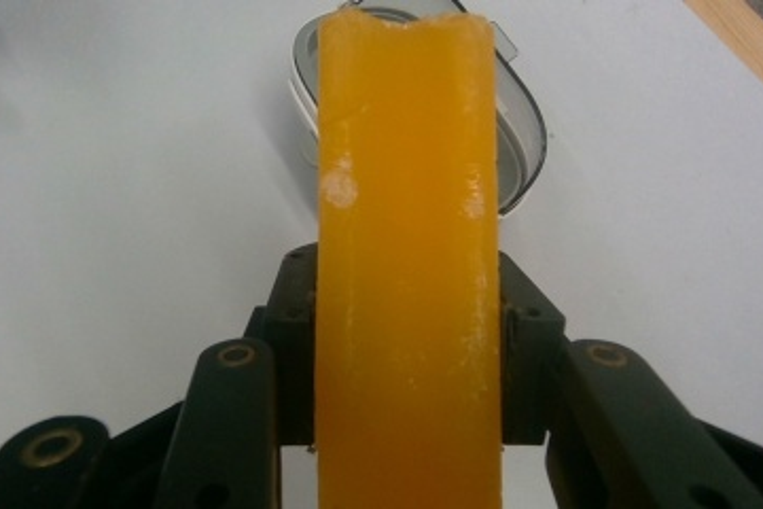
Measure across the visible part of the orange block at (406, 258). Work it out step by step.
True size ≈ 2.9 cm
Edges: (318, 258), (497, 258)
Apparent size = 497 − 318 = 179 px
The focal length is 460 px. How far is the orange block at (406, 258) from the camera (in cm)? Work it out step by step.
Depth = focal length × true size ÷ apparent size = 460 × 2.9 ÷ 179 = 7.5 cm
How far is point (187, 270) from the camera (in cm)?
23.0
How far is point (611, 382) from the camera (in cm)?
6.6
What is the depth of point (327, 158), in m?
0.077
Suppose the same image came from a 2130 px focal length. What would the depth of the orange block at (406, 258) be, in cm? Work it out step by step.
Depth = focal length × true size ÷ apparent size = 2130 × 2.9 ÷ 179 = 34.5 cm
